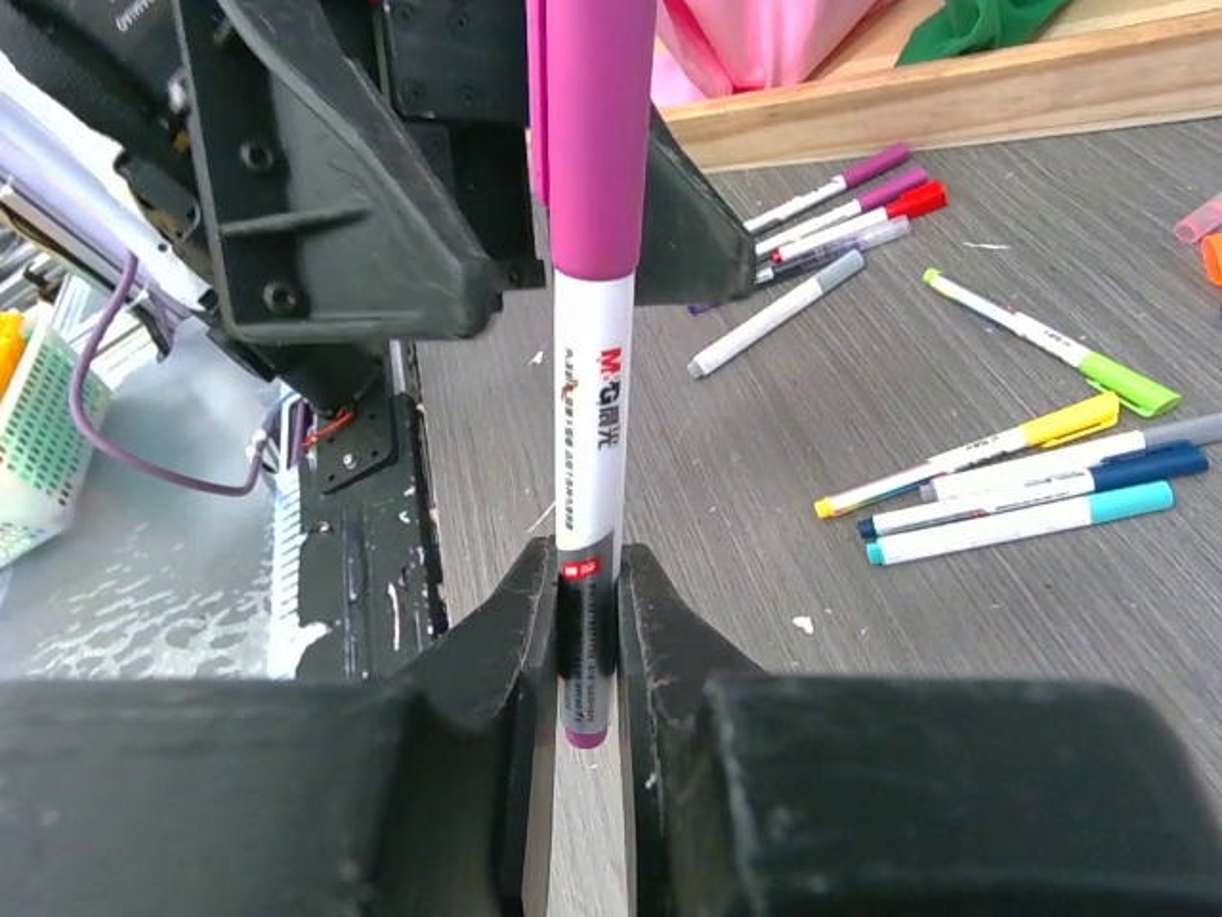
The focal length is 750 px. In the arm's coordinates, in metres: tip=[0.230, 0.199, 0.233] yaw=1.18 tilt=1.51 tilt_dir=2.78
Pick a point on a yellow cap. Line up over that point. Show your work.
Yellow cap: at (1093, 415)
Going straight down, the gripper lands at: (805, 797)
Gap right in the image ~ 0.155 m
Gap up in the image ~ 0.143 m
Image right, in the arm's axes = (cos(yaw), sin(yaw)) = (cos(1.18), sin(1.18)) = (0.381, 0.925)
Image up, in the arm's axes = (-sin(yaw), cos(yaw)) = (-0.925, 0.381)
Move = gap right * image right + gap up * image up = 0.155 * (0.381, 0.925) + 0.143 * (-0.925, 0.381) = (-0.073, 0.198) m
Goal = tip + move = (0.230, 0.199) + (-0.073, 0.198) = (0.157, 0.397) m
Distance to move = sqrt((-0.073)**2 + 0.198**2) = 0.211 m
Lined up already (within 0.02 m)? 0.211 >= 0.02, so no
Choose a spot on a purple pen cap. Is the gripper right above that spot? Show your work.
Purple pen cap: at (892, 157)
Going straight down, the gripper lands at: (805, 797)
Gap right in the image ~ 0.117 m
Gap up in the image ~ 0.366 m
Image right, in the arm's axes = (cos(yaw), sin(yaw)) = (cos(1.18), sin(1.18)) = (0.381, 0.925)
Image up, in the arm's axes = (-sin(yaw), cos(yaw)) = (-0.925, 0.381)
Move = gap right * image right + gap up * image up = 0.117 * (0.381, 0.925) + 0.366 * (-0.925, 0.381) = (-0.294, 0.248) m
Goal = tip + move = (0.230, 0.199) + (-0.294, 0.248) = (-0.064, 0.447) m
Distance to move = sqrt((-0.294)**2 + 0.248**2) = 0.385 m
Lined up (within 0.02 m)? 0.385 >= 0.02, so no
